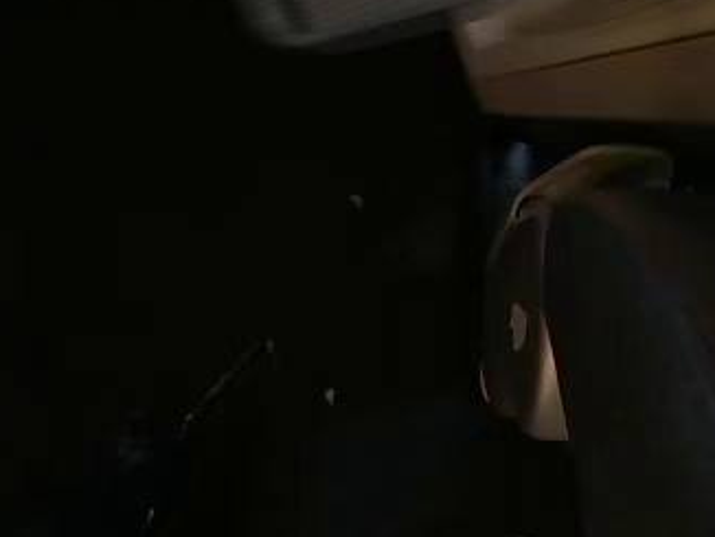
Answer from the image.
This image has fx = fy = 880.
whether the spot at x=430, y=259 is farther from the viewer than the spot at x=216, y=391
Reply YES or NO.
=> YES
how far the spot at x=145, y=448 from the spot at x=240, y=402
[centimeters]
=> approximately 1.8 cm
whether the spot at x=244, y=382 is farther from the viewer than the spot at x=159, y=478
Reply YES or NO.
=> YES
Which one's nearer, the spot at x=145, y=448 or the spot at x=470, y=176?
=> the spot at x=145, y=448
